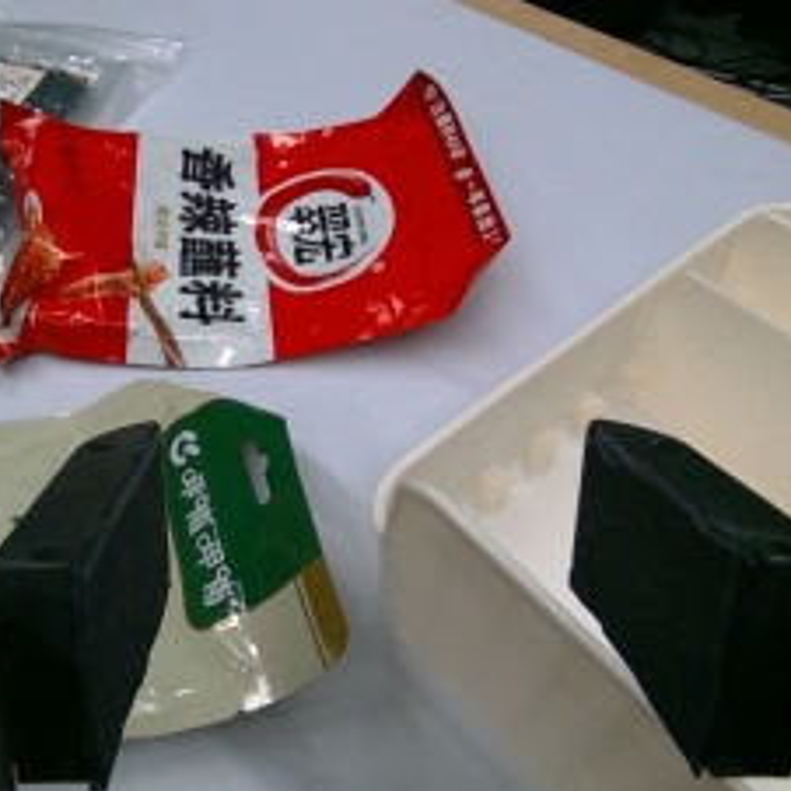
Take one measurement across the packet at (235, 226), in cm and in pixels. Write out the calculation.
True size ≈ 19.2 cm
Opposite edges: (21, 243), (496, 207)
Size in the image = sqrt((496 - 21)^2 + (243 - 207)^2) = 476 px
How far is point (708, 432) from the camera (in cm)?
26.0
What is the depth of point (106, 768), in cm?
7.3
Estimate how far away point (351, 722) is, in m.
0.216
